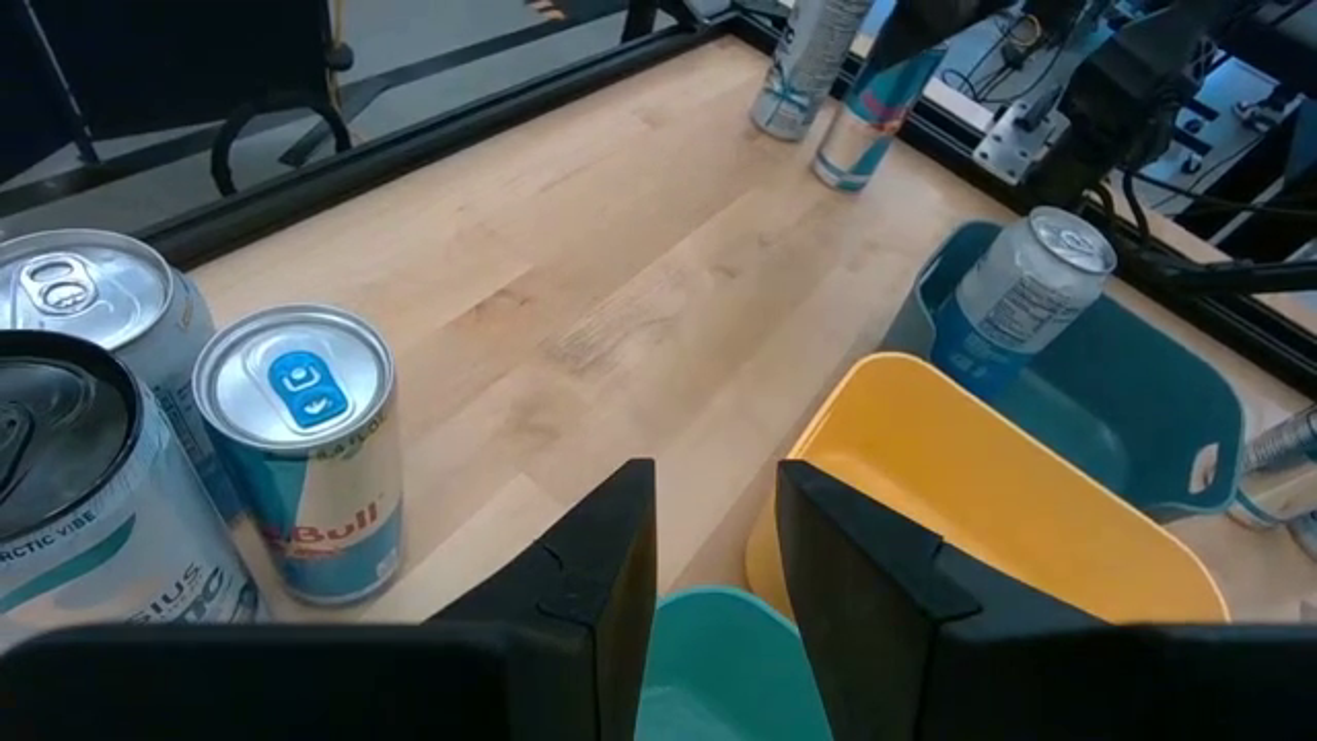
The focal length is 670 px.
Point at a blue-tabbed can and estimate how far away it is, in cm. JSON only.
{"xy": [879, 101], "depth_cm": 51.2}
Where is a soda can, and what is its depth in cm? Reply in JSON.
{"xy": [295, 369], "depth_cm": 19.1}
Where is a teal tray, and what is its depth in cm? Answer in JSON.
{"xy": [1118, 398], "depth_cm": 45.8}
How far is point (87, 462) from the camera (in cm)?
14.1
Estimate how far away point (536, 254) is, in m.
0.43
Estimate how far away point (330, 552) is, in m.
0.23
